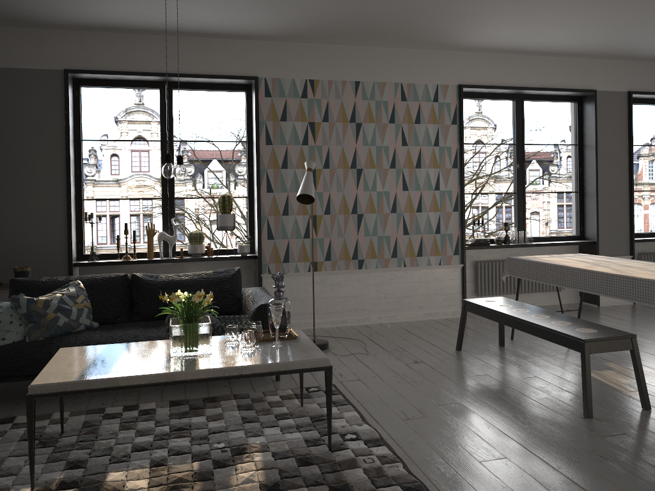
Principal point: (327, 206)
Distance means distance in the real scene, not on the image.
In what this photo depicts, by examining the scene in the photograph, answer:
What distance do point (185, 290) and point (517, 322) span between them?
2.56 metres

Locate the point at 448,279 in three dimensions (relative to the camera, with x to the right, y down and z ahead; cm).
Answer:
(136, 82, 636)

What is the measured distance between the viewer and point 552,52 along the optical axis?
21.3ft

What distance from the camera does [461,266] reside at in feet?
21.0

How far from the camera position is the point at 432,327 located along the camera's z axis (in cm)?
592

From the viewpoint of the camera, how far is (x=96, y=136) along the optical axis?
34.3m

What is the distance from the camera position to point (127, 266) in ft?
18.9

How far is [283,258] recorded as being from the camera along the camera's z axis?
19.3 feet

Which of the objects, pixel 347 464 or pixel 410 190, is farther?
pixel 410 190

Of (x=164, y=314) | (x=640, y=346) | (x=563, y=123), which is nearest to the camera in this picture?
(x=164, y=314)

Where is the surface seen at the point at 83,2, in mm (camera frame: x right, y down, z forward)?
(-2001, -1674, 4641)

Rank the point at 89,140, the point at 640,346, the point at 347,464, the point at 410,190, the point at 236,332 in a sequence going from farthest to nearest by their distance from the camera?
the point at 410,190, the point at 89,140, the point at 640,346, the point at 236,332, the point at 347,464

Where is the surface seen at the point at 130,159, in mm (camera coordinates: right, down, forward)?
(-12099, -2913, 34811)

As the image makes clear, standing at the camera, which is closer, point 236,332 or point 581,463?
point 581,463

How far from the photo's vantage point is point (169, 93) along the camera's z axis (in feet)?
19.0

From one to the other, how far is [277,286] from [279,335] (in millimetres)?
300

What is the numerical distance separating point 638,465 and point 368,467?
1.33 metres

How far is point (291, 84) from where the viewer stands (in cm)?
591

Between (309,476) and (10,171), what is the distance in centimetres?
415

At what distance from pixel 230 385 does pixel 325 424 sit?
3.52 feet

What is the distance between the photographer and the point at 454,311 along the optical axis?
6369 millimetres

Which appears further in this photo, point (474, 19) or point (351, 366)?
point (474, 19)

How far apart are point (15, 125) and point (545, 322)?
4.86 metres
